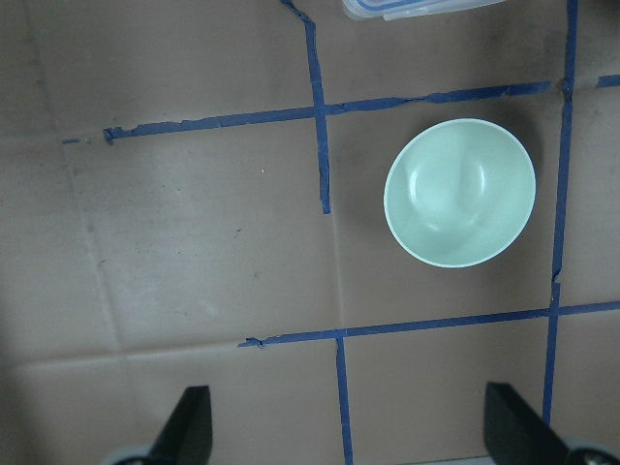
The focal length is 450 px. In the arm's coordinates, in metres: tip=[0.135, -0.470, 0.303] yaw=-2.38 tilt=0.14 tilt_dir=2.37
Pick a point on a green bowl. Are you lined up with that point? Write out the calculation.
Green bowl: at (459, 196)
Spot straight below the gripper: (323, 219)
Error right in the picture ≈ 0.137 m
Error up in the picture ≈ 0.023 m
Picture right, in the arm's axes = (cos(yaw), sin(yaw)) = (cos(-2.38), sin(-2.38)) = (-0.724, -0.690)
Picture up, in the arm's axes = (-sin(yaw), cos(yaw)) = (0.690, -0.724)
Move = error right * picture right + error up * picture up = 0.137 * (-0.724, -0.690) + 0.023 * (0.690, -0.724) = (-0.083, -0.111) m
Target = tip + move = (0.135, -0.470) + (-0.083, -0.111) = (0.052, -0.581) m
Distance to move = sqrt((-0.083)^2 + (-0.111)^2) = 0.139 m
Lined up (within 0.02 m)? 0.139 >= 0.02, so no
